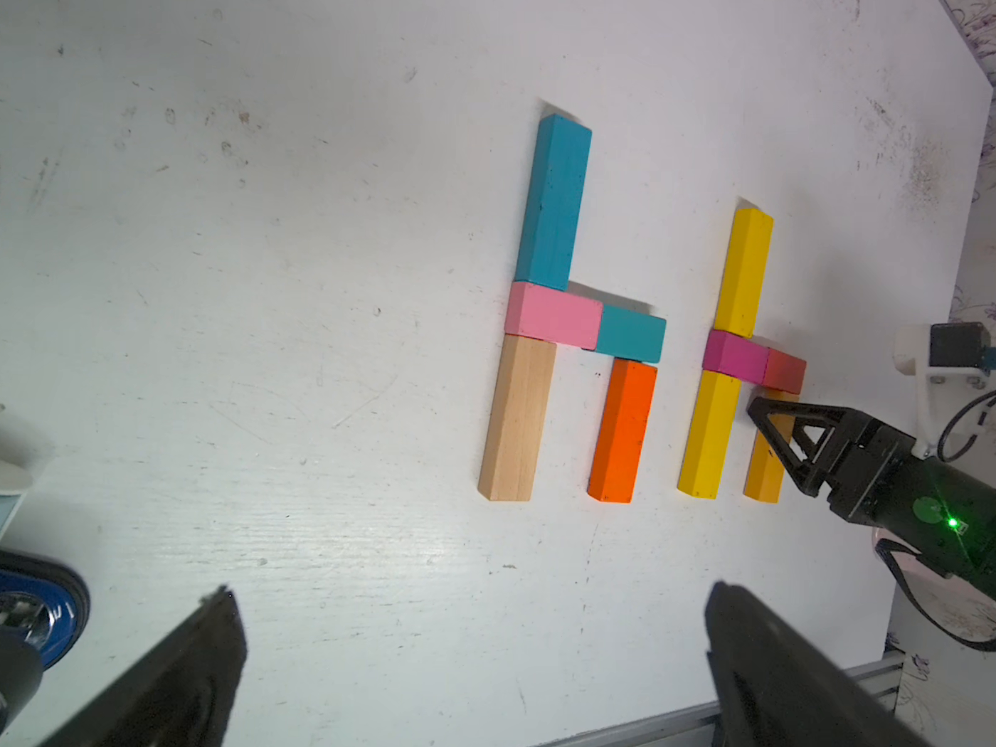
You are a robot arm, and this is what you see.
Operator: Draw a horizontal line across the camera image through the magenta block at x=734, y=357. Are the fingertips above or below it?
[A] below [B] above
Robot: [A] below
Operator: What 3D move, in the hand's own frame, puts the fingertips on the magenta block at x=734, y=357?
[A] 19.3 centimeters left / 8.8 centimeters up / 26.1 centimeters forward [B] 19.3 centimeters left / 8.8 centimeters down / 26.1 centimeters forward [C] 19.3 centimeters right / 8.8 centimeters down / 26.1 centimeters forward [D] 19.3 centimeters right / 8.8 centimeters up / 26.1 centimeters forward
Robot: [C] 19.3 centimeters right / 8.8 centimeters down / 26.1 centimeters forward
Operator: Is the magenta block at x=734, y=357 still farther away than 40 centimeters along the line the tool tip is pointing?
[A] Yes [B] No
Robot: [B] No
